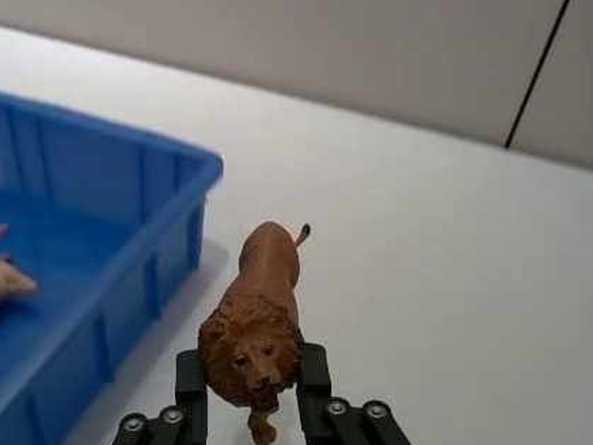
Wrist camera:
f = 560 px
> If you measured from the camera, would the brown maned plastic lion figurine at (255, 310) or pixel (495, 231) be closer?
the brown maned plastic lion figurine at (255, 310)
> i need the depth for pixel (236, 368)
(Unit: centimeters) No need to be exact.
approximately 16 centimeters
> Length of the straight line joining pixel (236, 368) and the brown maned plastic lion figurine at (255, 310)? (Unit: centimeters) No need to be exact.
approximately 2 centimeters
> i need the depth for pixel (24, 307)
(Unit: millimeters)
approximately 292 millimeters
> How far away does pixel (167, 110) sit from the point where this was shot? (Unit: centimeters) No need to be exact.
approximately 50 centimeters
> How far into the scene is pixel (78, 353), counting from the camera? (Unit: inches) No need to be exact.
approximately 9 inches
